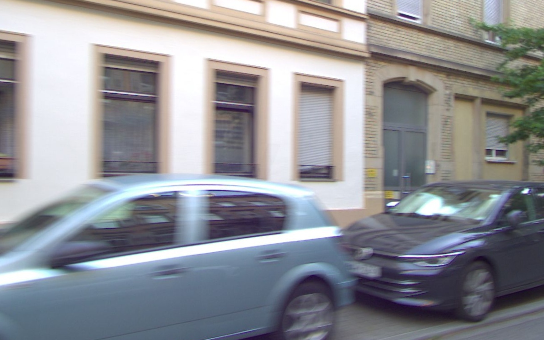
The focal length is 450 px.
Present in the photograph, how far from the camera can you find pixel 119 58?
25.5 feet

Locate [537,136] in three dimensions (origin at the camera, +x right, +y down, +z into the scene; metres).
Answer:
(7.35, -0.91, 13.03)

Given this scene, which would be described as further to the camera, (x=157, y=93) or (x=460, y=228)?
(x=157, y=93)

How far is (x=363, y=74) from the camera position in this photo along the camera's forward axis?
1095cm

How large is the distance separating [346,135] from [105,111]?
548cm

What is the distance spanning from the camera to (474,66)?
43.6 feet

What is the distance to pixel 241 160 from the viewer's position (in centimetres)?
991

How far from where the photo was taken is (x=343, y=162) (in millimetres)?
10671

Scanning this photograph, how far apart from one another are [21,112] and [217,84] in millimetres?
4168

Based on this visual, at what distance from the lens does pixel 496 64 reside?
12.5 meters

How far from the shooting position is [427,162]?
41.4ft

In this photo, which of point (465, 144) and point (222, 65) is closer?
point (222, 65)

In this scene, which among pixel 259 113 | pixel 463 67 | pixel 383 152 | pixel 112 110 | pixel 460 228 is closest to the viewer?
pixel 460 228

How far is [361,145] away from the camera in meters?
10.9

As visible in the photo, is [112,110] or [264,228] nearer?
[264,228]

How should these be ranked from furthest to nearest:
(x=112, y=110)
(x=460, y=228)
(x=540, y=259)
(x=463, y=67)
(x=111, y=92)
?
(x=463, y=67), (x=112, y=110), (x=111, y=92), (x=540, y=259), (x=460, y=228)

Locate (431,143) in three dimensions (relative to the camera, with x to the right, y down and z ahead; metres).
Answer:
(4.31, -0.70, 12.54)

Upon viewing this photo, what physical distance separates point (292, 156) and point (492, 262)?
17.1ft

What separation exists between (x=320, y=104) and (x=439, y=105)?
4.08m

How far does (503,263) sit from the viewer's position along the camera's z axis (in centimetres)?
522

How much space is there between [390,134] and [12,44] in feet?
28.8

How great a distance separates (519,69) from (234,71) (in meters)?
8.67

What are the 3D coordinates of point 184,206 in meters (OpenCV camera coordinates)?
(-0.66, 0.26, 3.29)
